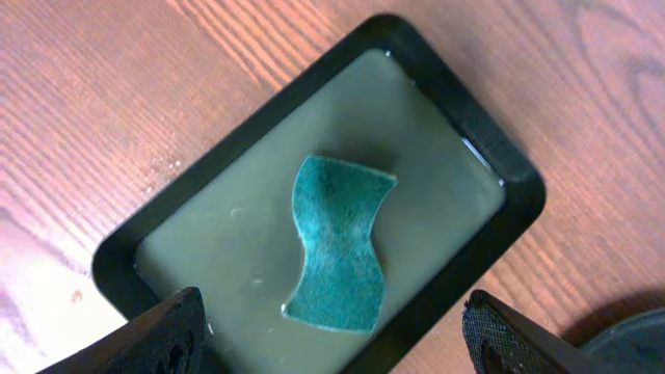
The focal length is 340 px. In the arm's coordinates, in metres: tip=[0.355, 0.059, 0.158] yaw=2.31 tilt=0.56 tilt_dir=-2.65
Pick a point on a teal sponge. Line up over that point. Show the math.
Teal sponge: pixel (338, 244)
Going straight down, the gripper lands at: (302, 252)
Gap right in the image ≈ 0.024 m
Gap up in the image ≈ 0.005 m
Image right, in the arm's axes = (cos(yaw), sin(yaw)) = (cos(2.31), sin(2.31)) = (-0.674, 0.739)
Image up, in the arm's axes = (-sin(yaw), cos(yaw)) = (-0.739, -0.674)
Move = gap right × image right + gap up × image up = 0.024 × (-0.674, 0.739) + 0.005 × (-0.739, -0.674) = (-0.020, 0.014) m
Goal = tip + move = (0.355, 0.059) + (-0.020, 0.014) = (0.335, 0.073) m
Length of the move = √((-0.020)² + 0.014²) = 0.024 m
Lined up before moving (within 0.02 m)? 0.024 ≥ 0.02, so no
